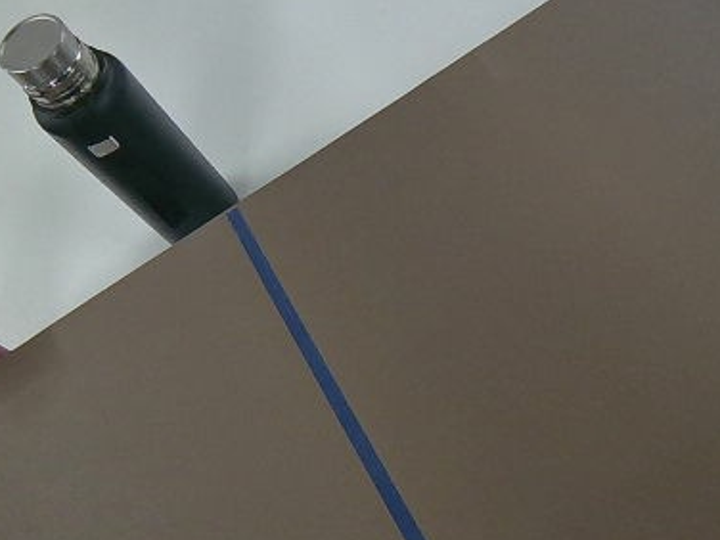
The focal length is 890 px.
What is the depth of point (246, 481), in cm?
54.3
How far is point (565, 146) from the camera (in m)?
0.59
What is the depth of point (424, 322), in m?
0.56
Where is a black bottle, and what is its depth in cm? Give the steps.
Location: (87, 96)
Opposite edges: (79, 160), (147, 93)
Span in the image = √((147 − 79)² + (160 − 93)²) = 95 px
Real span ≈ 6.7 cm
Depth = focal length × real span / span in the image = 890 × 6.7 / 95 = 62.8 cm
